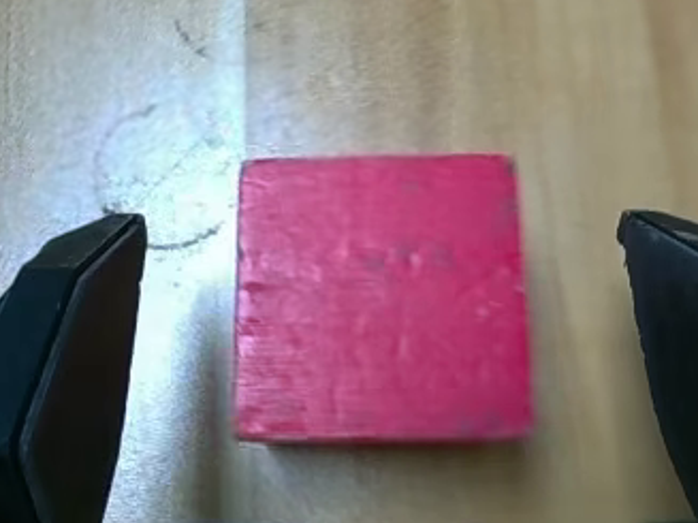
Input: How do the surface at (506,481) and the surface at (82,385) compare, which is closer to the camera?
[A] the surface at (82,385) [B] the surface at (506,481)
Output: A
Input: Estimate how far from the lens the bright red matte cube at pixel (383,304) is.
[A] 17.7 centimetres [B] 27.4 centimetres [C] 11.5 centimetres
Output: C
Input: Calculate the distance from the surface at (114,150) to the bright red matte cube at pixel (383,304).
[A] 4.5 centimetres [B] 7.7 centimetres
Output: B
